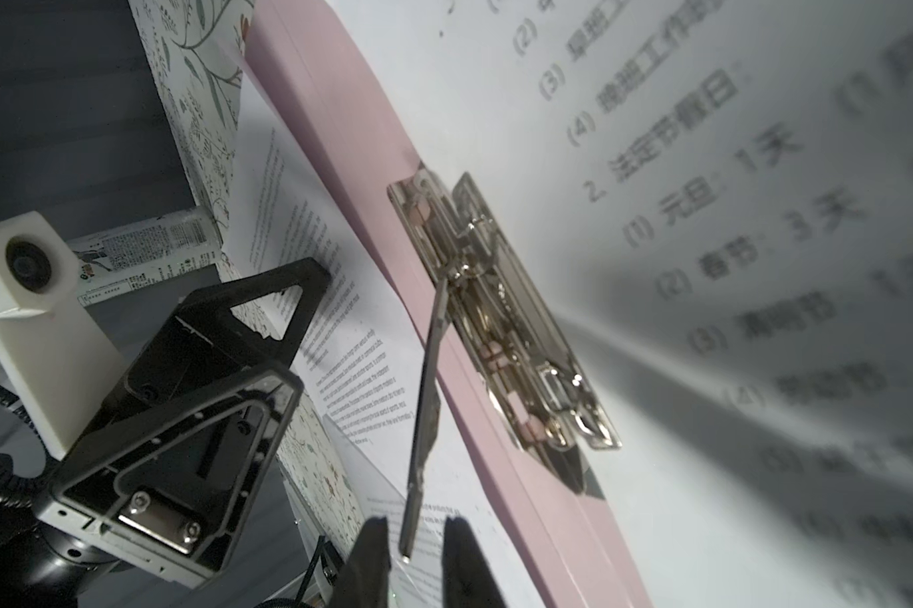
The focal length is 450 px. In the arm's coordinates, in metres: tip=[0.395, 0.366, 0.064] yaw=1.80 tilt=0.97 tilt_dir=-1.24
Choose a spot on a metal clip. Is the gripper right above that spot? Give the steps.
Metal clip: pixel (489, 303)
Spot straight below the gripper: (551, 439)
Error right in the picture: about -0.025 m
Error up in the picture: about 0.026 m
Picture right, in the arm's axes = (cos(yaw), sin(yaw)) = (cos(1.80), sin(1.80)) = (-0.227, 0.974)
Picture up, in the arm's axes = (-sin(yaw), cos(yaw)) = (-0.974, -0.227)
Move = error right * picture right + error up * picture up = -0.025 * (-0.227, 0.974) + 0.026 * (-0.974, -0.227) = (-0.020, -0.030) m
New position = tip + move = (0.395, 0.366) + (-0.020, -0.030) = (0.375, 0.336) m
Length of the move = sqrt((-0.020)^2 + (-0.030)^2) = 0.036 m
Lined up (within 0.02 m)? 0.036 >= 0.02, so no
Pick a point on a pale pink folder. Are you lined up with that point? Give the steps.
Pale pink folder: pixel (312, 73)
Spot straight below the gripper: (551, 439)
Error right in the picture: about -0.114 m
Error up in the picture: about 0.069 m
Picture right, in the arm's axes = (cos(yaw), sin(yaw)) = (cos(1.80), sin(1.80)) = (-0.227, 0.974)
Picture up, in the arm's axes = (-sin(yaw), cos(yaw)) = (-0.974, -0.227)
Move = error right * picture right + error up * picture up = -0.114 * (-0.227, 0.974) + 0.069 * (-0.974, -0.227) = (-0.041, -0.127) m
New position = tip + move = (0.395, 0.366) + (-0.041, -0.127) = (0.354, 0.239) m
Length of the move = sqrt((-0.041)^2 + (-0.127)^2) = 0.133 m
Lined up (within 0.02 m)? 0.133 >= 0.02, so no
